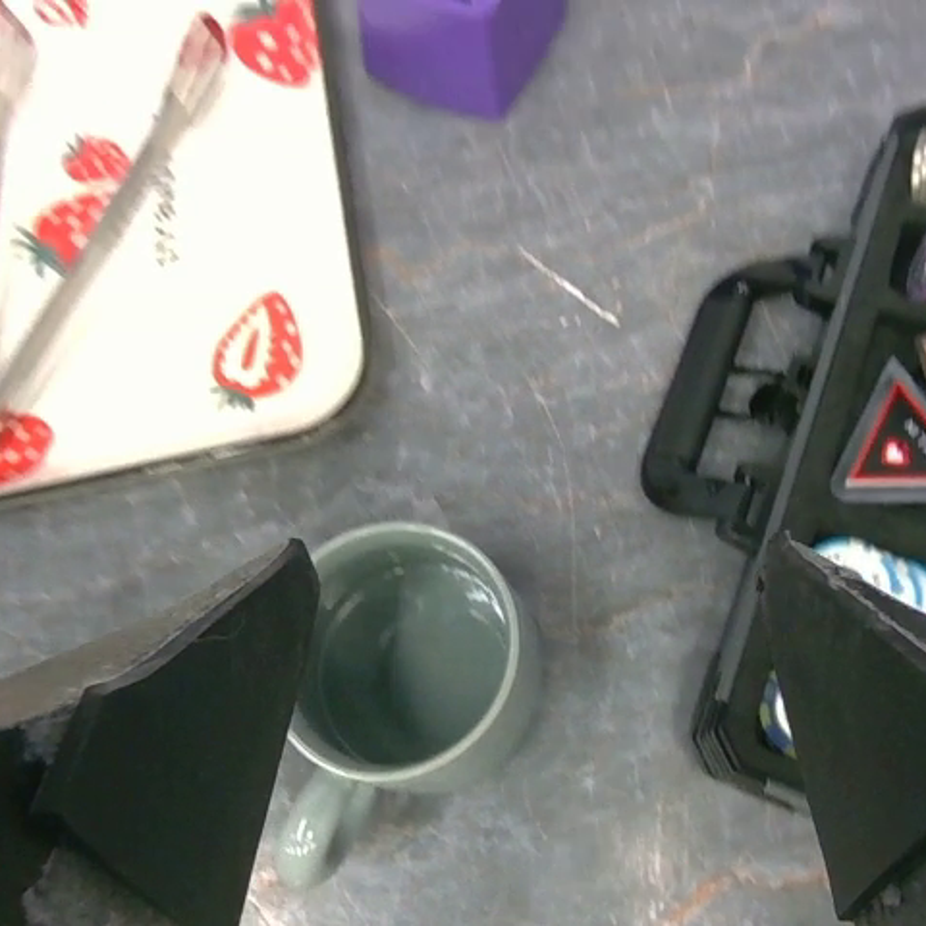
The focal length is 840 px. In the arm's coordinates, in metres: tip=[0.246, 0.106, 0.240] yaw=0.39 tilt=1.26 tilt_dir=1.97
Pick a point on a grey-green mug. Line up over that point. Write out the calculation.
Grey-green mug: at (415, 705)
Going straight down, the gripper lands at: (561, 698)
Error right in the picture: about -0.064 m
Error up in the picture: about -0.003 m
Picture right, in the arm's axes = (cos(yaw), sin(yaw)) = (cos(0.39), sin(0.39)) = (0.925, 0.380)
Picture up, in the arm's axes = (-sin(yaw), cos(yaw)) = (-0.380, 0.925)
Move = error right * picture right + error up * picture up = -0.064 * (0.925, 0.380) + (-0.003) * (-0.380, 0.925) = (-0.058, -0.027) m
New position = tip + move = (0.246, 0.106) + (-0.058, -0.027) = (0.188, 0.079) m
Distance to move = sqrt((-0.058)^2 + (-0.027)^2) = 0.064 m
Lined up to begin with (within 0.02 m)? 0.064 >= 0.02, so no
